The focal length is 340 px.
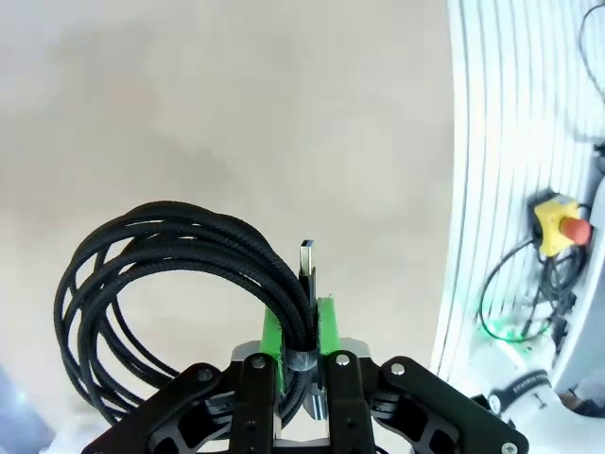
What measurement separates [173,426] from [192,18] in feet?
0.80

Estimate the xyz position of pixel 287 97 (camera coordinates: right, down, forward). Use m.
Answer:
(-0.009, -0.100, 0.238)

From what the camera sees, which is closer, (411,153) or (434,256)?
(411,153)

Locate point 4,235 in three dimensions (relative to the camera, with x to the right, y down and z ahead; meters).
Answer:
(-0.301, 0.002, 0.255)

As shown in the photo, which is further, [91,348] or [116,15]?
[116,15]

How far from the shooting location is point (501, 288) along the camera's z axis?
1.766 ft

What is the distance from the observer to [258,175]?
26.2 centimetres

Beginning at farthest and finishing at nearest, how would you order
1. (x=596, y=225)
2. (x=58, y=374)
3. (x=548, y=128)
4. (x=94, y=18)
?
(x=596, y=225) → (x=548, y=128) → (x=58, y=374) → (x=94, y=18)

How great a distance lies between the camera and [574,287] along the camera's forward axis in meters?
0.54

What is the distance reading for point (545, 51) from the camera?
363 millimetres

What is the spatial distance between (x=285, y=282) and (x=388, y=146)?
0.18m

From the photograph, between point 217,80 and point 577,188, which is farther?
point 577,188

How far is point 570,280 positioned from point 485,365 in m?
0.25

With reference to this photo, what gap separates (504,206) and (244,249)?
1.585 ft

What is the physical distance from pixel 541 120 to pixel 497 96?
99 mm

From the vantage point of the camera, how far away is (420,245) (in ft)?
1.00

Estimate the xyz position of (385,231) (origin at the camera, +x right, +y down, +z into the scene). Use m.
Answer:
(0.075, -0.002, 0.296)

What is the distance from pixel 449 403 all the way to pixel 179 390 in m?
0.08

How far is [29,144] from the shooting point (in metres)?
0.22

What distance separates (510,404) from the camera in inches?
18.28

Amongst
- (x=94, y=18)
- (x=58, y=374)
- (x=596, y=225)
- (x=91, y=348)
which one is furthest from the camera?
(x=596, y=225)

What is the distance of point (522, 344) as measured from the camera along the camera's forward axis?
52.4 cm

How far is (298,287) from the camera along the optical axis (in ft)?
0.43
